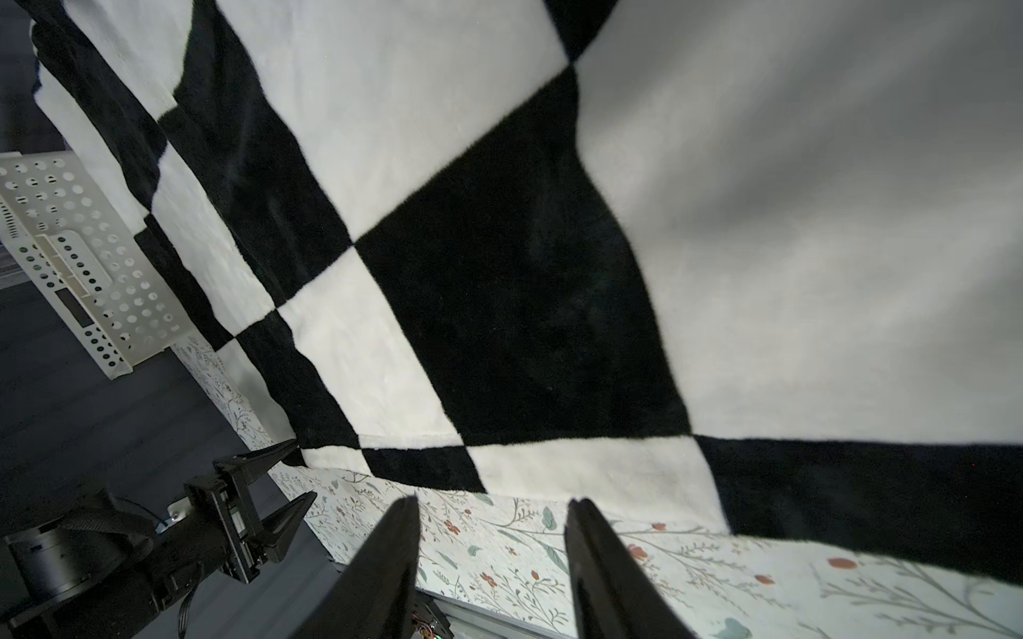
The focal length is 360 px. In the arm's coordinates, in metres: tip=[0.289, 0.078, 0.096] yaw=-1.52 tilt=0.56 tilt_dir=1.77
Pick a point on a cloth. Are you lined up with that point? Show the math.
Cloth: pixel (619, 254)
Spot straight below the gripper: (604, 348)
Gap right in the picture ≈ 0.001 m
Gap up in the picture ≈ 0.043 m
Picture right, in the arm's axes = (cos(yaw), sin(yaw)) = (cos(-1.52), sin(-1.52)) = (0.051, -0.999)
Picture up, in the arm's axes = (-sin(yaw), cos(yaw)) = (0.999, 0.051)
Move = gap right × picture right + gap up × picture up = 0.001 × (0.051, -0.999) + 0.043 × (0.999, 0.051) = (0.043, 0.001) m
Target = tip + move = (0.289, 0.078) + (0.043, 0.001) = (0.332, 0.079) m
Distance to move = √(0.043² + 0.001²) = 0.043 m
Lined up (within 0.02 m)? 0.043 ≥ 0.02, so no
